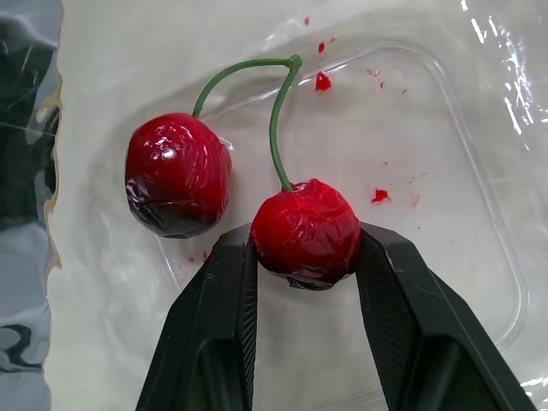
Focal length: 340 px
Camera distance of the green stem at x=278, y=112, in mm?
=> 104 mm
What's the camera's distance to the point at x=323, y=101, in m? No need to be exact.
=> 0.10 m
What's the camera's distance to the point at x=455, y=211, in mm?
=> 100 mm
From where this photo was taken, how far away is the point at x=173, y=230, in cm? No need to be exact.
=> 9 cm
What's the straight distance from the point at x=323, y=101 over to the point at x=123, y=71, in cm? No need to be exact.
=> 7 cm
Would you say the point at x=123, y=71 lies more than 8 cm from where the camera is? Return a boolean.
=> true
